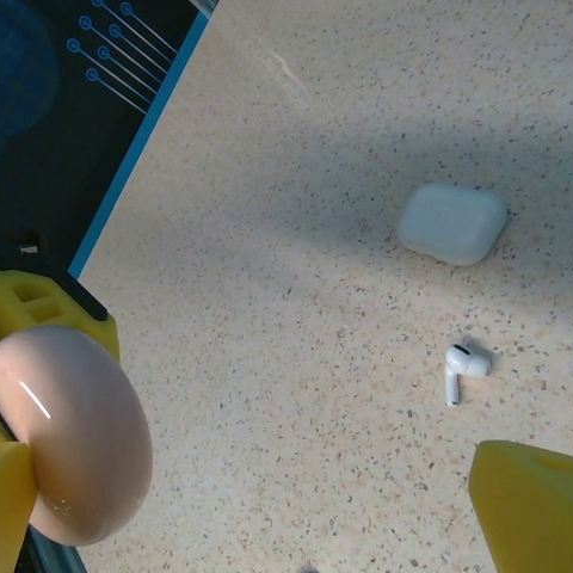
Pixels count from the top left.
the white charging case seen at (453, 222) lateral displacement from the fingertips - Right: 11.7 cm
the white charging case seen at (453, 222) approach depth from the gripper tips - 18.9 cm
